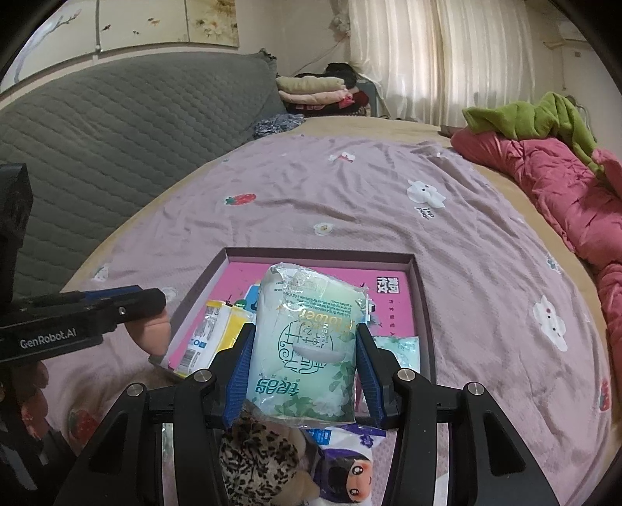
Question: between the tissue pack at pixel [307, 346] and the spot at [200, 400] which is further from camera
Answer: My answer is the tissue pack at pixel [307, 346].

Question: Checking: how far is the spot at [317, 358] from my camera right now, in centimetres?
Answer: It's about 9.9 cm away.

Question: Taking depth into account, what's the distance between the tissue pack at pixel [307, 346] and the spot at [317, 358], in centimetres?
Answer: My estimate is 0.7 cm.

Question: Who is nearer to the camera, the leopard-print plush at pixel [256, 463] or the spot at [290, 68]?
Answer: Pretty sure it's the leopard-print plush at pixel [256, 463].

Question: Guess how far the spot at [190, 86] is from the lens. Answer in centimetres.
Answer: That's 71.0 cm.

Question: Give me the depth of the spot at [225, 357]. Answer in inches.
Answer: 3.4 in.

